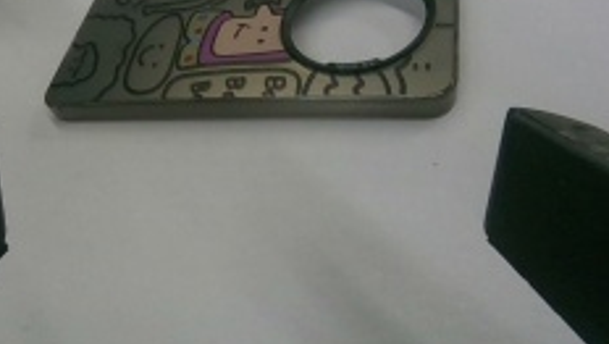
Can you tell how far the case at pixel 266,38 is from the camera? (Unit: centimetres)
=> 21.8
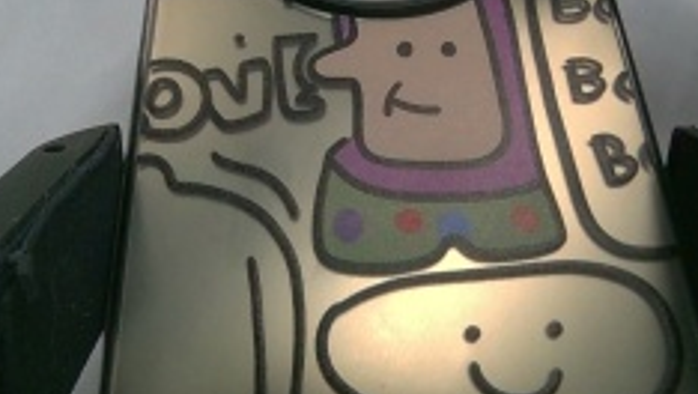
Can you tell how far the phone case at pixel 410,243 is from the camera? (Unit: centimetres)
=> 8.6
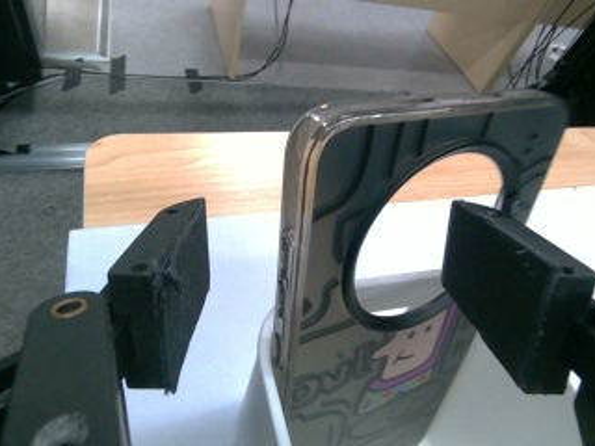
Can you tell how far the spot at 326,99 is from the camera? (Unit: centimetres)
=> 160.4
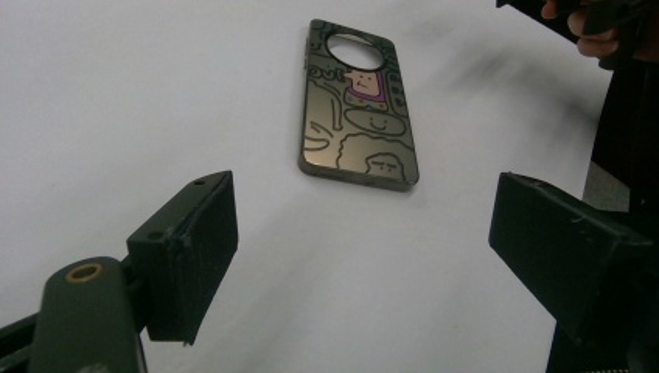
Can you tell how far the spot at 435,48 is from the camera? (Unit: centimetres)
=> 34.4
